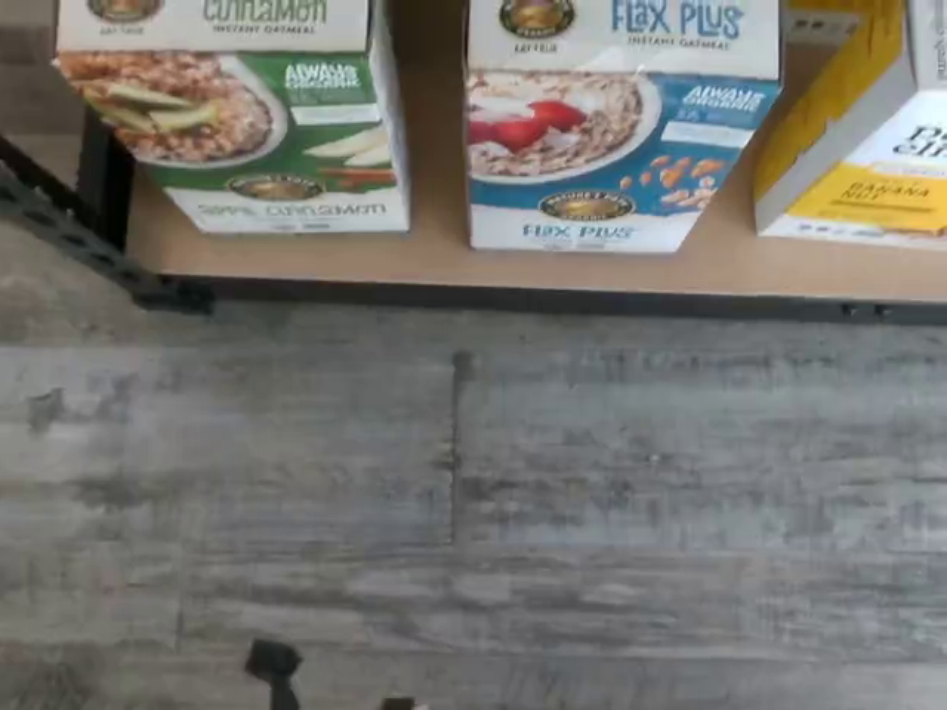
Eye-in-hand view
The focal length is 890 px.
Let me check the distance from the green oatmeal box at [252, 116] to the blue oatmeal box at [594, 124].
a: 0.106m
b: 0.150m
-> b
